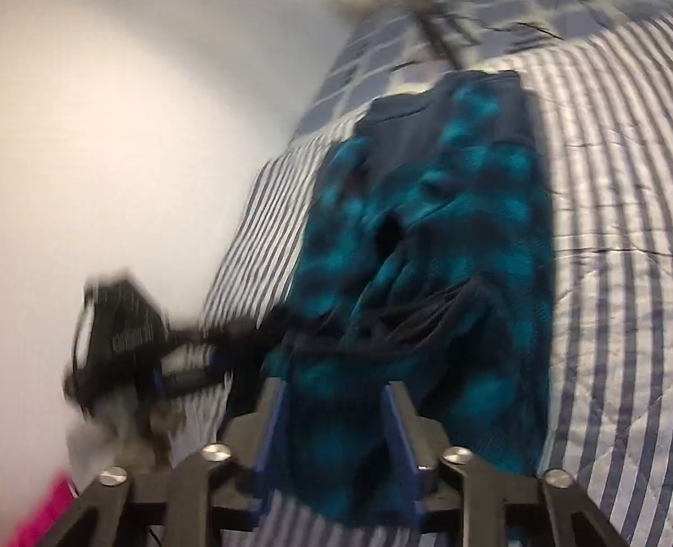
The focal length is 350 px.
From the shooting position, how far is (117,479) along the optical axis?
62 mm

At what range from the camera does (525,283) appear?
0.767 feet

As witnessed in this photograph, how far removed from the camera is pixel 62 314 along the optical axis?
45.5cm

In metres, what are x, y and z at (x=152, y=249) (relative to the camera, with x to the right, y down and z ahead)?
(-0.334, -0.046, 0.576)

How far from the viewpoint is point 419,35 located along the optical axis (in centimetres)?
62.7

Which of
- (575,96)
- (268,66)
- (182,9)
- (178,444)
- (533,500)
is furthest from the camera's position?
(268,66)

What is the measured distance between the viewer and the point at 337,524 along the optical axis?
0.793 ft

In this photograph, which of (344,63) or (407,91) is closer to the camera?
(407,91)

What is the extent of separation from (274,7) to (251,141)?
17.49 inches

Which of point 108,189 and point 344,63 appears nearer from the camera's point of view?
point 108,189

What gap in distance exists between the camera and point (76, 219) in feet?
1.574

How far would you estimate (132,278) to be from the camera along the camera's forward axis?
54.9 centimetres

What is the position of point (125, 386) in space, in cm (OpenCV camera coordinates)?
(-16.2, 8.5, 22.4)

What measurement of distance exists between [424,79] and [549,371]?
0.508 meters

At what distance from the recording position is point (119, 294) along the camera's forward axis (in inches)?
9.09

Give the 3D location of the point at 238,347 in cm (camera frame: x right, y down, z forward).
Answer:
(-8.7, 6.5, 29.7)

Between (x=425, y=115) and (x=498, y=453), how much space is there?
0.405m

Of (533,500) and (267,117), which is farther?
(267,117)

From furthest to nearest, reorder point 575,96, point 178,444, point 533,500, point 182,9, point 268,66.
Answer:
point 268,66 → point 182,9 → point 178,444 → point 575,96 → point 533,500

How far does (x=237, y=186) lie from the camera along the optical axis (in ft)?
2.300

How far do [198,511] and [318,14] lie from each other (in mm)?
1182

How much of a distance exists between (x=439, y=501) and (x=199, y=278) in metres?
0.643

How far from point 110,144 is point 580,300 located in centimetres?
70.5
